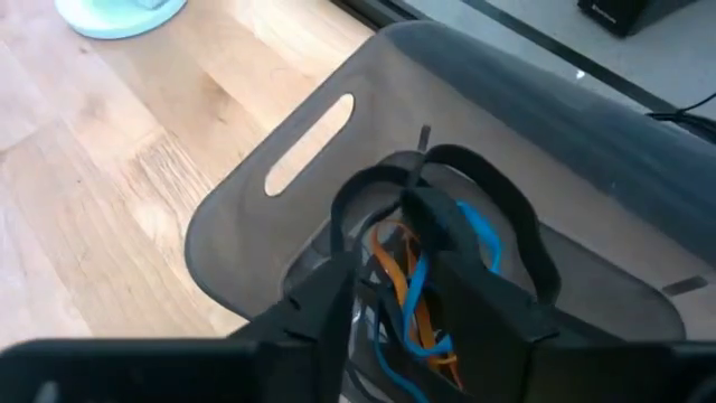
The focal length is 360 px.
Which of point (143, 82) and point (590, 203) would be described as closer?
point (590, 203)

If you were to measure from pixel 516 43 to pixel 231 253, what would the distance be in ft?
5.186

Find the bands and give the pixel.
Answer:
[416, 269]

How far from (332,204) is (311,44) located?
141 millimetres

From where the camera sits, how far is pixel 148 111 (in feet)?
0.796

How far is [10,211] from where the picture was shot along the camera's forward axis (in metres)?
0.213

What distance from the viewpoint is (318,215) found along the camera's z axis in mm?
188

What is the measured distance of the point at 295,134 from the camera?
140mm

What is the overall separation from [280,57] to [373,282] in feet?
0.591

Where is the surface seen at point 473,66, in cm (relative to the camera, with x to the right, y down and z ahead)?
(4.9, -5.9, 15.4)

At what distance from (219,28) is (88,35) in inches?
3.95

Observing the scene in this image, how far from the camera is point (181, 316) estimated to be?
0.182 metres

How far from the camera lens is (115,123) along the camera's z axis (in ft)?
0.784

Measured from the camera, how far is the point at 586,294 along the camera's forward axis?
173 millimetres

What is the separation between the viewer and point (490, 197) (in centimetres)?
19.3

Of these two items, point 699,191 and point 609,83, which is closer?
point 699,191

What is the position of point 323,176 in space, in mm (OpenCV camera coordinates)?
(-17, -13, 172)

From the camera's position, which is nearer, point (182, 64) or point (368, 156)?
point (368, 156)
